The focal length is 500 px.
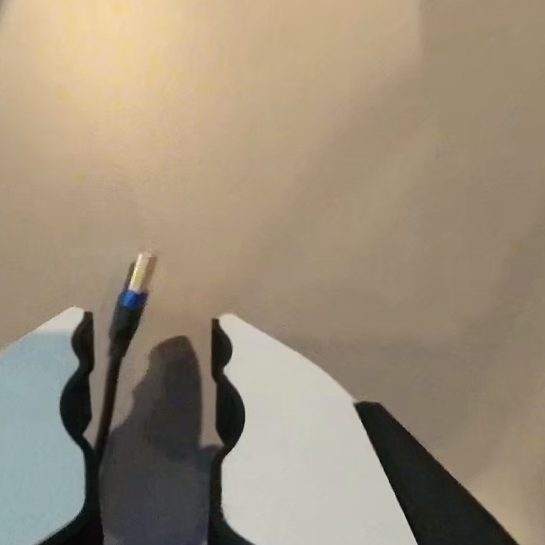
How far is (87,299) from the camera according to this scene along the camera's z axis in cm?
16.3

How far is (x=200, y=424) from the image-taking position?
185 mm

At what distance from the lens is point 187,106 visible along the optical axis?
0.562 feet

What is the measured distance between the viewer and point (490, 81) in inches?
8.53

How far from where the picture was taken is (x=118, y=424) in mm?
171

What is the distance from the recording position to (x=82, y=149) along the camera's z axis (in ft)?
0.52
